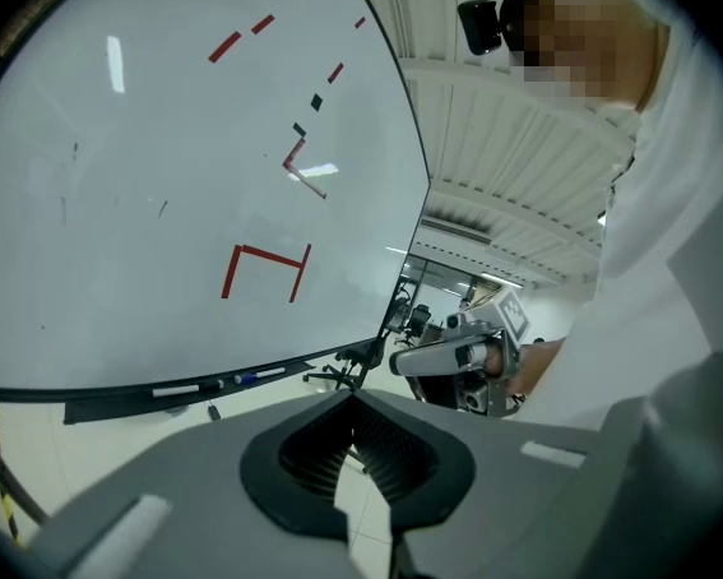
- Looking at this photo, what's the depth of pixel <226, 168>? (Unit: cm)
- 18.9 centimeters
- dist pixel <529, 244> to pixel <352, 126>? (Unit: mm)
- 4146 millimeters
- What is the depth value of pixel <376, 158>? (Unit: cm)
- 46.6 centimeters
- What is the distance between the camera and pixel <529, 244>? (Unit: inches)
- 115.8 inches
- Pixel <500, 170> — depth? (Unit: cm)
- 186.0 centimeters
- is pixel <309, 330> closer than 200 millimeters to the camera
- no
